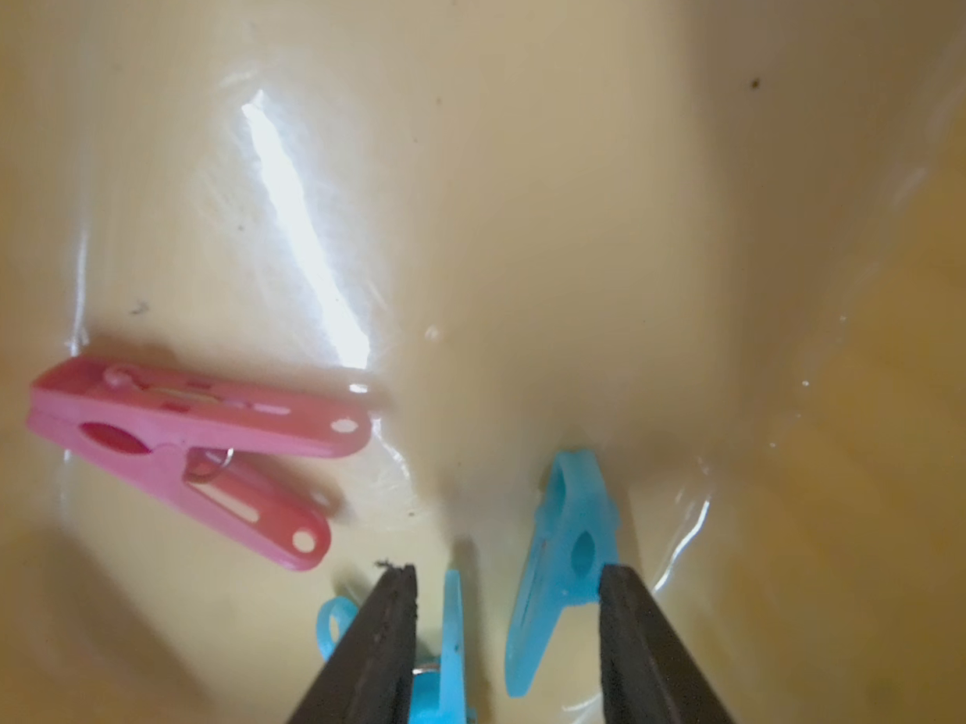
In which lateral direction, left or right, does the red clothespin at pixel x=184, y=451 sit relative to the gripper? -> Left.
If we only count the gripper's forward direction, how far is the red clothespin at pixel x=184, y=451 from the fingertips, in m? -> 0.010 m.
